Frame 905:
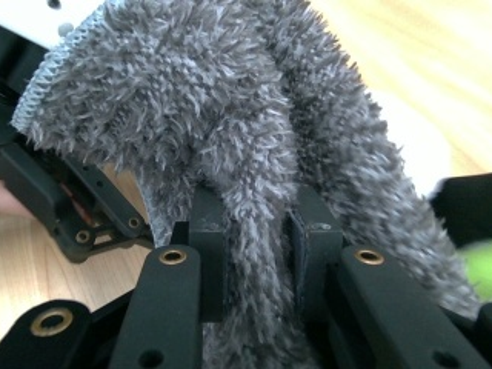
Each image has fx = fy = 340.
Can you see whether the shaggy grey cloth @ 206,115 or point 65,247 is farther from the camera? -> point 65,247
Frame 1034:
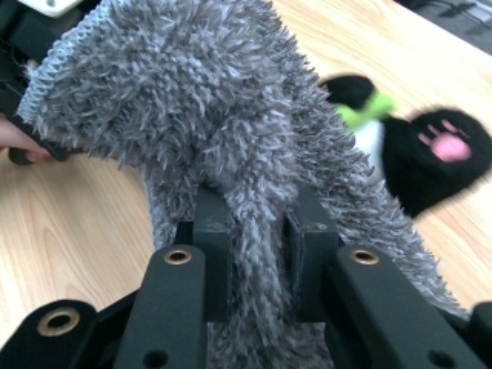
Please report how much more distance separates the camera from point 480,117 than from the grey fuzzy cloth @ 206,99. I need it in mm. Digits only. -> 242
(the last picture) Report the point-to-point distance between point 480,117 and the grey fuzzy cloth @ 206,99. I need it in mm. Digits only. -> 338
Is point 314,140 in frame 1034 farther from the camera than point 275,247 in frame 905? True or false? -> true
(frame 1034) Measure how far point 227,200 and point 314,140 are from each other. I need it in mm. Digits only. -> 37
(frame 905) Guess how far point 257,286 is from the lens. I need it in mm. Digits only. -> 77
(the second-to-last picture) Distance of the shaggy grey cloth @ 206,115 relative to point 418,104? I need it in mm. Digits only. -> 245
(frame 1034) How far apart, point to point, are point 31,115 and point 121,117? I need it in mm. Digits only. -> 25
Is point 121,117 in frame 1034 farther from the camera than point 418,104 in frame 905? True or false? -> false
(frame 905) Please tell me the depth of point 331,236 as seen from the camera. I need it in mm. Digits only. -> 76
